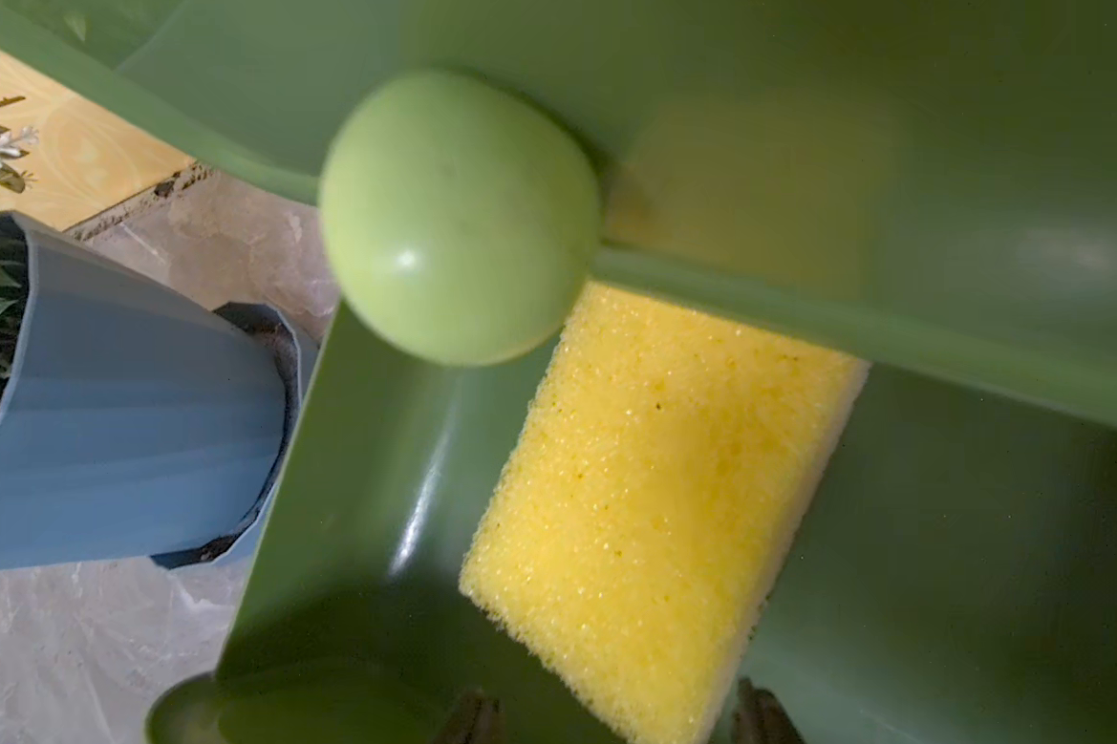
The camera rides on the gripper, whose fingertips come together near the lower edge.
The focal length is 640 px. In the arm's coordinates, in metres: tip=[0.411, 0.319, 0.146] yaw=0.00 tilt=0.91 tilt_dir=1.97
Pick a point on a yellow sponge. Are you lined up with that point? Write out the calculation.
Yellow sponge: at (687, 414)
Spot straight below the gripper: (688, 698)
Error right in the image ≈ 0.003 m
Error up in the image ≈ 0.052 m
Image right, in the arm's axes = (cos(yaw), sin(yaw)) = (cos(0.00), sin(0.00)) = (1.000, 0.000)
Image up, in the arm's axes = (-sin(yaw), cos(yaw)) = (0.000, 1.000)
Move = error right * image right + error up * image up = 0.003 * (1.000, 0.000) + 0.052 * (0.000, 1.000) = (0.003, 0.052) m
New position = tip + move = (0.411, 0.319) + (0.003, 0.052) = (0.414, 0.371) m
Length of the move = sqrt(0.003^2 + 0.052^2) = 0.052 m
Lined up (within 0.02 m)? 0.052 >= 0.02, so no
